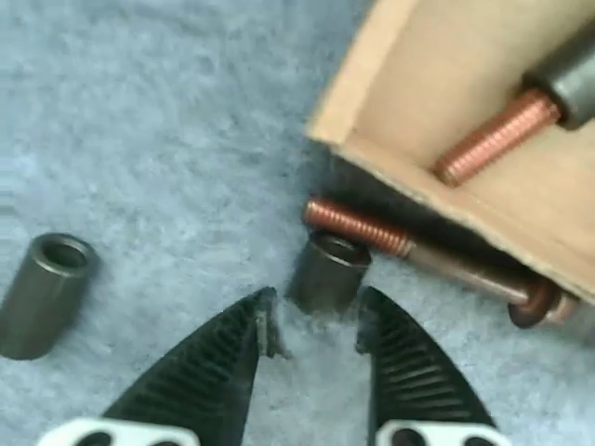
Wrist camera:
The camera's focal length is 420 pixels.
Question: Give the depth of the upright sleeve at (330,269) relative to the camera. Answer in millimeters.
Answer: 108 mm

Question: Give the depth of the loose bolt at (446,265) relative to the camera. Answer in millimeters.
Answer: 110 mm

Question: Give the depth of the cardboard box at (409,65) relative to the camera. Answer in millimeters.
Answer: 101 mm

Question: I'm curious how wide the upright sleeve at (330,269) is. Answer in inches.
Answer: 0.7 in

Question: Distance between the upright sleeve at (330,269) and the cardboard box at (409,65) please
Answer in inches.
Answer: 2.1 in

